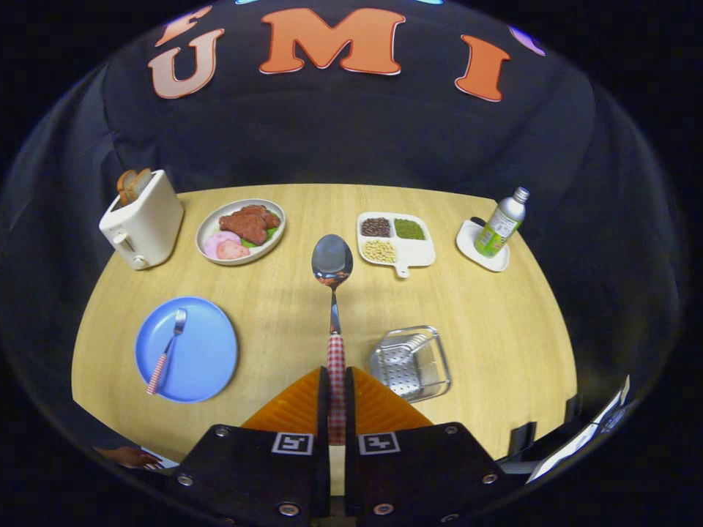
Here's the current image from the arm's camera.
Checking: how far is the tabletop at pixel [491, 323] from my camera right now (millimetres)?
378

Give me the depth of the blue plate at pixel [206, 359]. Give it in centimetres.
29

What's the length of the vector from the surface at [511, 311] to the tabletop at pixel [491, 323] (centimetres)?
7

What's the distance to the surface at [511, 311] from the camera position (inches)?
16

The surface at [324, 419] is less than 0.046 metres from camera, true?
no

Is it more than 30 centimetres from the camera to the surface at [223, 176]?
yes

